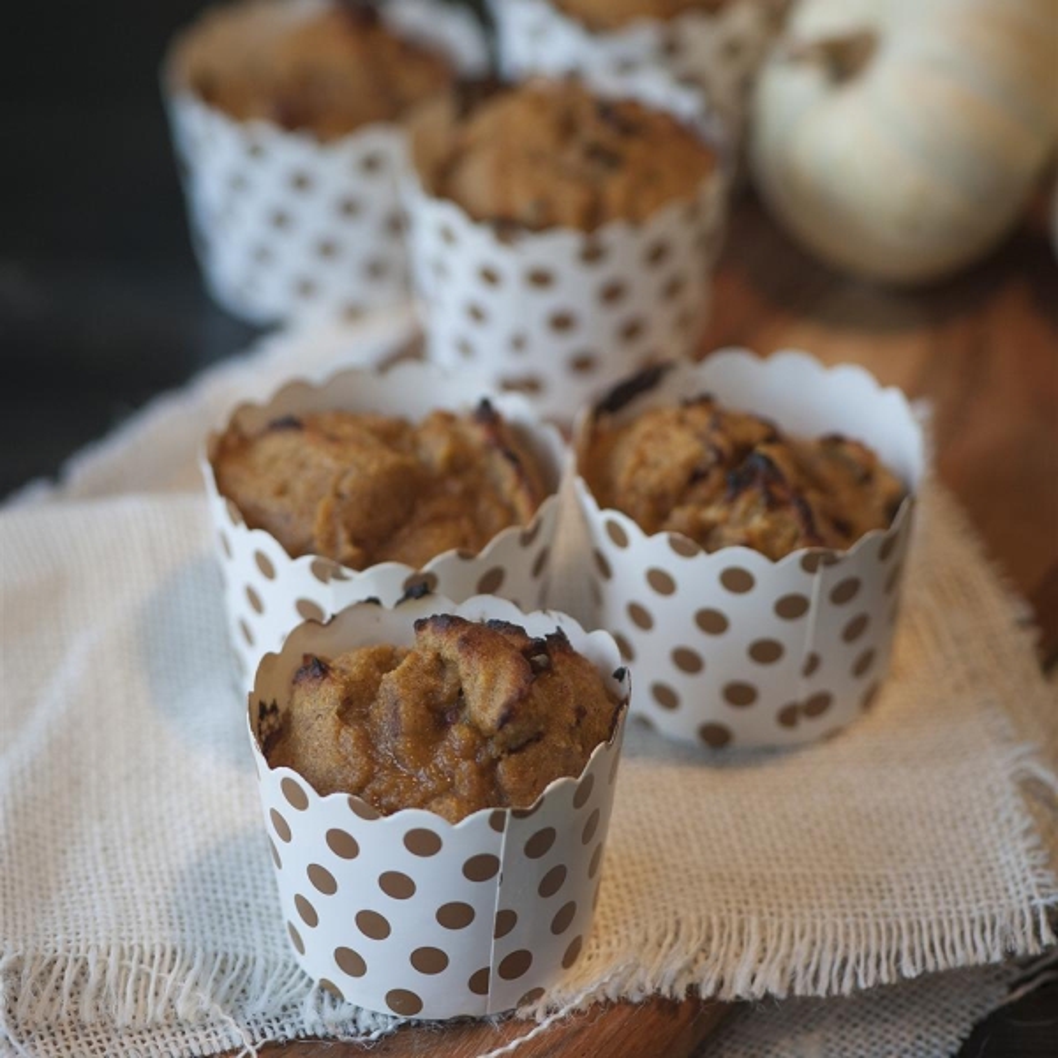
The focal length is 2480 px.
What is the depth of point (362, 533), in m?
0.517
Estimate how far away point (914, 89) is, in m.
0.655
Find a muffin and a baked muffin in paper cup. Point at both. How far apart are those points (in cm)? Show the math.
Muffin: pixel (438, 797), depth ≈ 45.1 cm
Baked muffin in paper cup: pixel (429, 866), depth ≈ 44.2 cm
Offset across the image ≈ 1.1 cm
Depth offset = 45.1 − 44.2 = 0.9 cm
Total distance = √(offset across the image² + depth offset²) = √(1.1² + 0.9²) = 1.4 cm
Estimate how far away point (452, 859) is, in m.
0.441
